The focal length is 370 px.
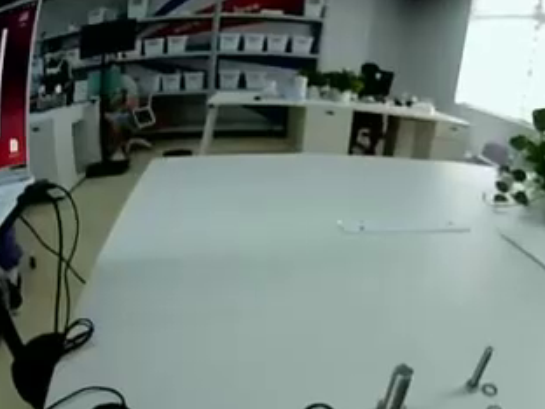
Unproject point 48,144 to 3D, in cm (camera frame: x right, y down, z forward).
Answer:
(-216.4, -67.9, 305.0)

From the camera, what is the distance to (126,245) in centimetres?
62.9

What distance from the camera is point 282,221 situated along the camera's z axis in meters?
0.73

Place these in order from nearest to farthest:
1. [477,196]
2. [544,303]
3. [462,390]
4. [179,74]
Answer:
[462,390] → [544,303] → [477,196] → [179,74]

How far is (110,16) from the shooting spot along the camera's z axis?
4.97m

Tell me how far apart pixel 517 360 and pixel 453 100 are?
4.47 meters

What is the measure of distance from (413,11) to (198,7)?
3.29 m

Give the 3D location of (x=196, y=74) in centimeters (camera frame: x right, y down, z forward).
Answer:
(-120.8, -200.5, 534.6)

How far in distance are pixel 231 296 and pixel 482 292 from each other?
38.6cm

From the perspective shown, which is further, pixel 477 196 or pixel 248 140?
pixel 248 140

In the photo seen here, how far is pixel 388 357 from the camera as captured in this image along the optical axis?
14.89 inches

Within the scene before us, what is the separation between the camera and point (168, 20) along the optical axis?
5.17 meters

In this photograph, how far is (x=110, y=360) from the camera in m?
0.37

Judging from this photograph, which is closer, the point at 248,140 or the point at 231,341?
the point at 231,341

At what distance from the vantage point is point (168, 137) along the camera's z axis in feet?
17.19

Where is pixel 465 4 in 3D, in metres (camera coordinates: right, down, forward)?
(2.221, -2.710, 3.764)

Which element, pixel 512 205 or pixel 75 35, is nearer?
pixel 512 205

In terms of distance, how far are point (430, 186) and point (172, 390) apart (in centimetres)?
91.8

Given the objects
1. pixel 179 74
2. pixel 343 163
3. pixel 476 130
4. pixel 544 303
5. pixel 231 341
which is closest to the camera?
pixel 231 341

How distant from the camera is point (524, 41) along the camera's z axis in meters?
2.85

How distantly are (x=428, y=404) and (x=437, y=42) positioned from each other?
5.23 meters

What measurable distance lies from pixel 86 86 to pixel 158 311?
4.48 m

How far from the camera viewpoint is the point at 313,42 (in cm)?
535.5
